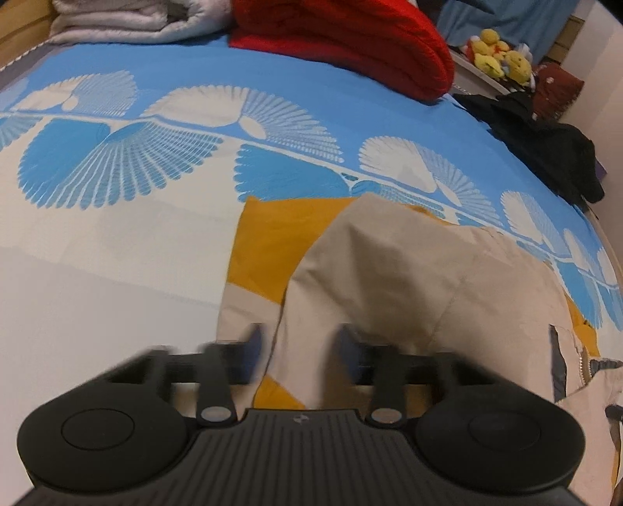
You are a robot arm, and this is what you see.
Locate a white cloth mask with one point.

Not in the image

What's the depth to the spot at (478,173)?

0.504 metres

